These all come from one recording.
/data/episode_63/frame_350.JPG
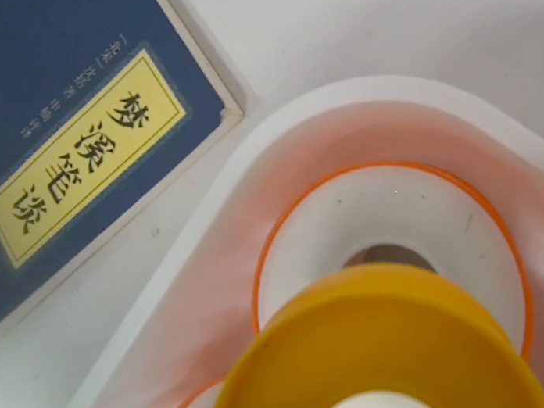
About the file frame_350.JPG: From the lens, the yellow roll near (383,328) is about eighty-one millimetres away.
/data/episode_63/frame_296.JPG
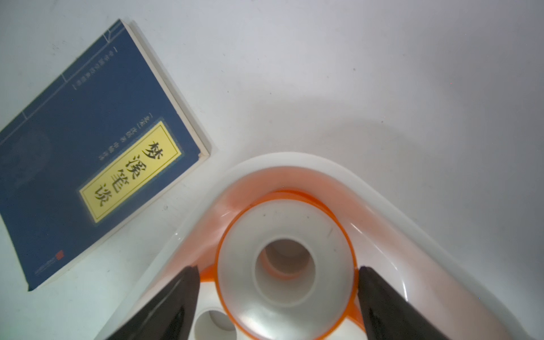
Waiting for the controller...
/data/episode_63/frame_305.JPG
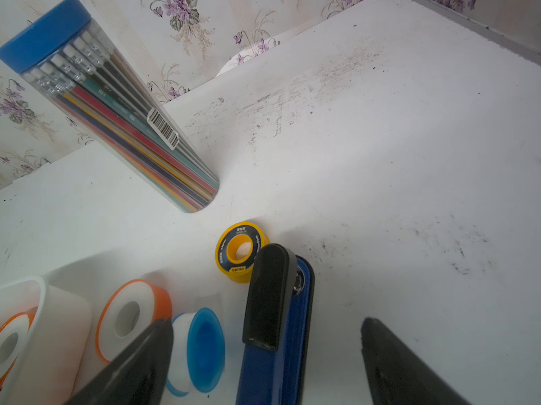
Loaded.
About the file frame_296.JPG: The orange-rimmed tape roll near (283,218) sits ninety-six millimetres from the camera.
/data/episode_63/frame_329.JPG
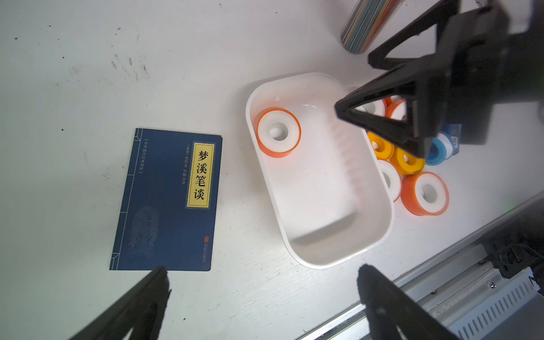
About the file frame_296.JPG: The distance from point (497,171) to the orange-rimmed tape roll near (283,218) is one hundred fifty-five millimetres.
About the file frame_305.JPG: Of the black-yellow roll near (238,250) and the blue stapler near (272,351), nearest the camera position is the blue stapler.
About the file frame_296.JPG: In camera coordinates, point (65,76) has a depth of one hundred sixty millimetres.
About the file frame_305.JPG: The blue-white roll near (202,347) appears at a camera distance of one hundred seventy-one millimetres.
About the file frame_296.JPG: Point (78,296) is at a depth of one hundred seventy-one millimetres.
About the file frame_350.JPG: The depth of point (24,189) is two hundred thirty-two millimetres.
